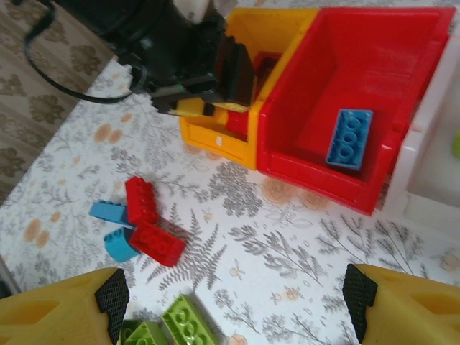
[request] With y measured upward from the image's bottom edge, which of the blue brick at column 347, row 147 or the lime green brick at column 187, row 327 comes first when sorting by y descending?
[reply] The blue brick.
[request] If a bug swapped left and right in a detector, which object would it wrongly call the left one, the blue brick at column 347, row 147 or the lime green brick at column 187, row 327?
[reply] The blue brick.
[request] Slicing the image top to bottom at a point between the lime green brick at column 187, row 327 and the blue brick at column 347, row 147, would the blue brick at column 347, row 147 be in the left or right half?
[reply] Right.
[request] If the screen darkens row by row starting at the bottom, which of the lime green brick at column 187, row 327 or the blue brick at column 347, row 147 goes dark first?
[reply] The lime green brick.
